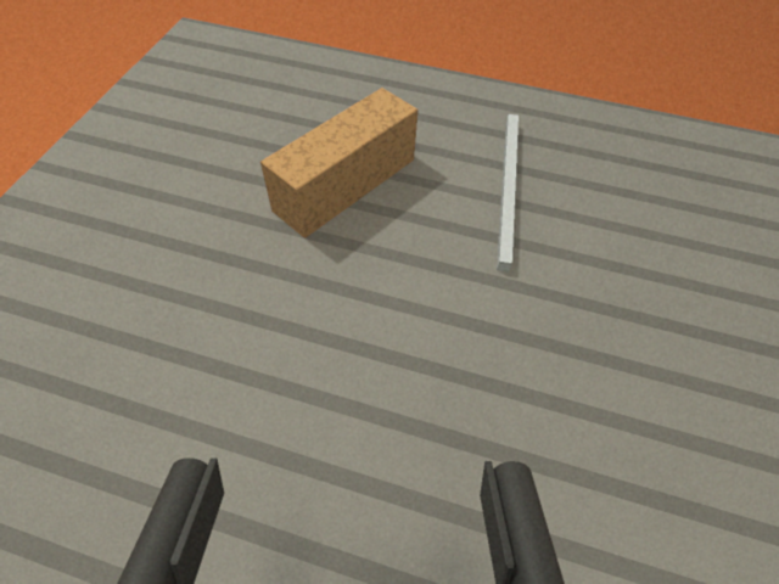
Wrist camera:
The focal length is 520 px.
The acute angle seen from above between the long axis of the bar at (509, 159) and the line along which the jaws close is 81°.
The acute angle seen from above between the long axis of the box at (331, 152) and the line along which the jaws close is 47°.
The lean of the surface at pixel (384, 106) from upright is 90°.
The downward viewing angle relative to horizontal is 56°.
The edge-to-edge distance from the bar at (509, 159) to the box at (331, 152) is 0.078 metres.
